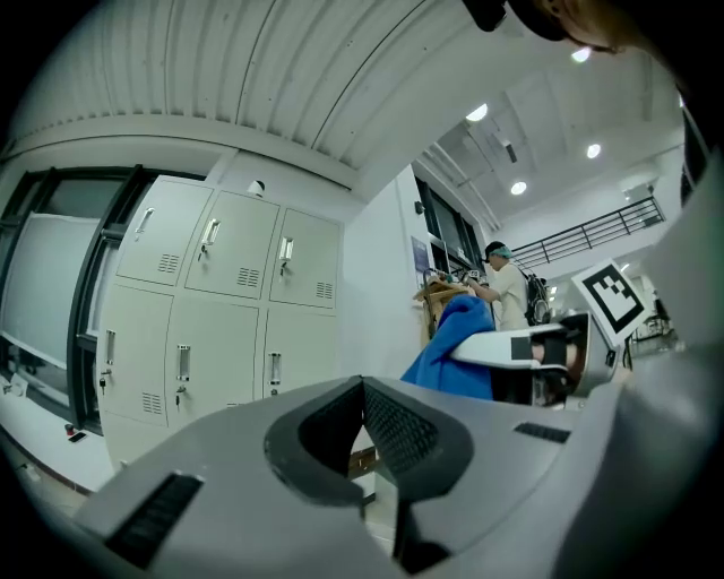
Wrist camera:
(1) distance camera pixel (422, 248)
Measure in cm.
Solution: 206
(2) Range to pixel (448, 210) (cm)?
Solution: 433
(3) Find the depth of pixel (397, 297). Measure in cm.
Solution: 158
(4) I need to know if pixel (236, 219) is closer than 90 centimeters to the camera. Write 1 for yes and 0 for no.
Solution: 1
(5) How far does pixel (342, 152) lie from the point of view of this shot (cm)?
Solution: 135
(6) Work out how far pixel (439, 147) is from the camera's viewpoint. Measure in cm.
Solution: 292
(7) How far from the camera would you say pixel (249, 167) is (cm)?
Solution: 106
